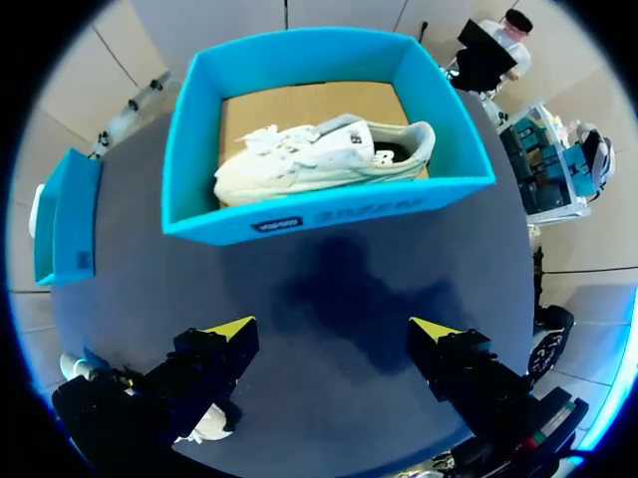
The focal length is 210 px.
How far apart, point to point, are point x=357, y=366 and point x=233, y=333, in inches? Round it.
11 in
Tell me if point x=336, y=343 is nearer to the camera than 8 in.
No
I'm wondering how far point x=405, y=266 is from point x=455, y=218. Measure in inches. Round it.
5 in
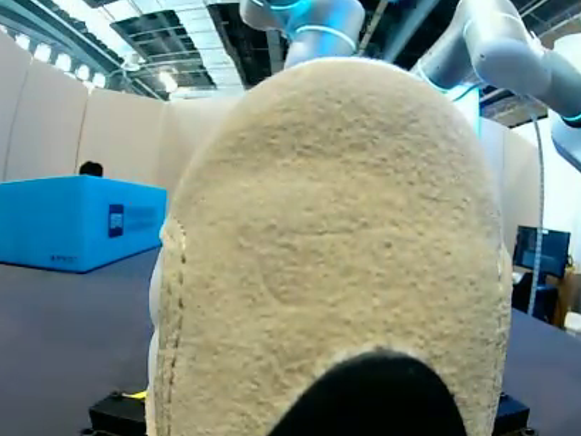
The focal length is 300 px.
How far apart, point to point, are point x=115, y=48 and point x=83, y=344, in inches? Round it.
222 in
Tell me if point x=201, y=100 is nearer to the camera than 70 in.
No
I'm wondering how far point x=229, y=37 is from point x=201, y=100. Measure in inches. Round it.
112 in
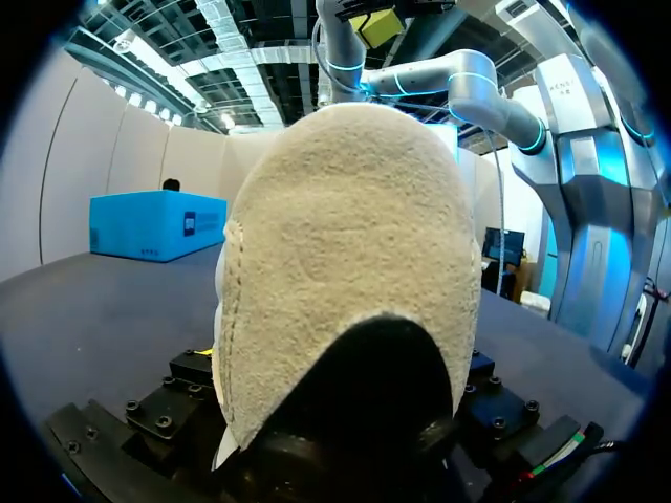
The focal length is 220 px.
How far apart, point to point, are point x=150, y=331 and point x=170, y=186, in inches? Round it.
83 in
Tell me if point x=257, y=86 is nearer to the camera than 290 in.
Yes
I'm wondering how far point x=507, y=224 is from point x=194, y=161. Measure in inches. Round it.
162 in
